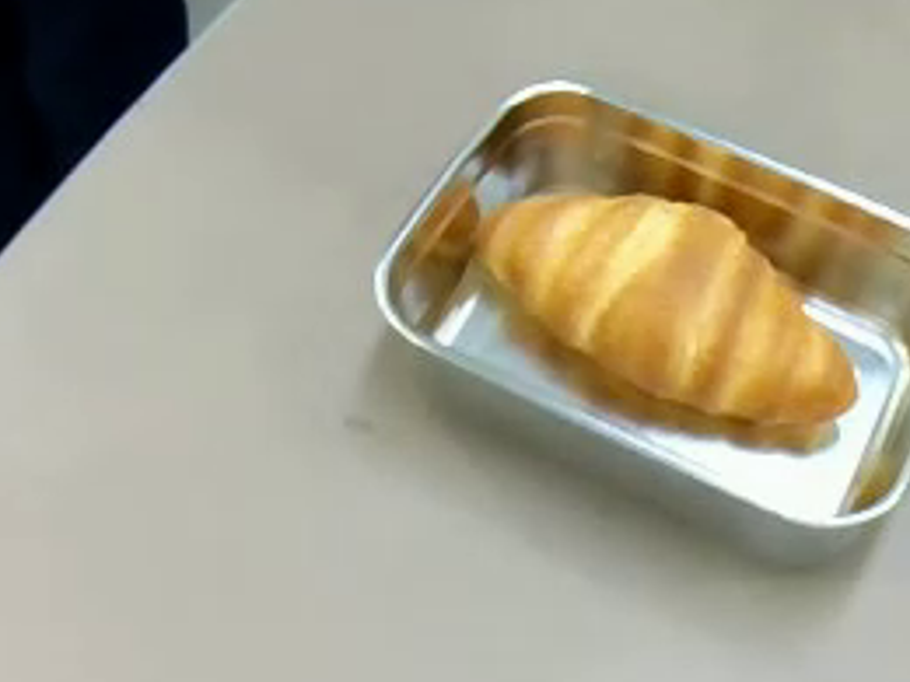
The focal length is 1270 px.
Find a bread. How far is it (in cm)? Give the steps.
Pixel: (649, 285)
Endpoints: (498, 211), (854, 389)
Size in the image = √((854 − 498)² + (389 − 211)²) = 398 px
Actual size ≈ 14.3 cm
Depth = focal length × actual size / size in the image = 1270 × 14.3 / 398 = 45.6 cm
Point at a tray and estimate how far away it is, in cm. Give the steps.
Pixel: (883, 278)
Endpoints: (598, 464), (759, 153)
Size in the image = √((759 − 598)² + (464 − 153)²) = 350 px
Actual size ≈ 12.5 cm
Depth = focal length × actual size / size in the image = 1270 × 12.5 / 350 = 45.4 cm
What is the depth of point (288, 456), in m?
0.43
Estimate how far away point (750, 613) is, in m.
0.42
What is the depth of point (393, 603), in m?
0.41
